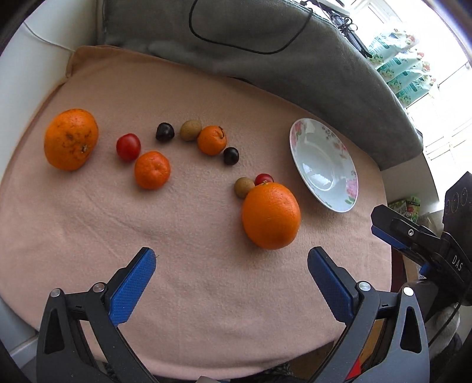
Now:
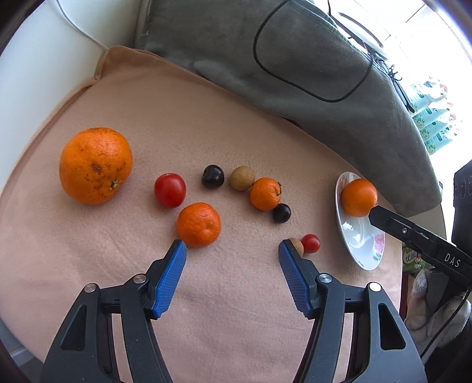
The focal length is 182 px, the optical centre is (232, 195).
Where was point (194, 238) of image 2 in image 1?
[146, 180]
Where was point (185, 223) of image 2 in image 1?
[138, 168]
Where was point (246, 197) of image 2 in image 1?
[195, 146]
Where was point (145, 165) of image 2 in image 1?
[110, 133]
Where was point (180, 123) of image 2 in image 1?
[137, 96]
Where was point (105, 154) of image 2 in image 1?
[75, 125]
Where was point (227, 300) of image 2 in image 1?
[182, 236]
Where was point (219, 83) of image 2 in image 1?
[171, 59]
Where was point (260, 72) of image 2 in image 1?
[204, 42]
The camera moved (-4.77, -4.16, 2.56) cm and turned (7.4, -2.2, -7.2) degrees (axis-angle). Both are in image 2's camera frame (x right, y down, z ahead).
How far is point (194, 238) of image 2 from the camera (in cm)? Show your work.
Match in image 1: (146, 180)
Lens distortion: too large to triangulate
Estimated depth ≈ 15.1 cm
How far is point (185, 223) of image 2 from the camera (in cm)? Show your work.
Match in image 1: (138, 168)
Lens distortion: too large to triangulate
Estimated depth ≈ 14.9 cm
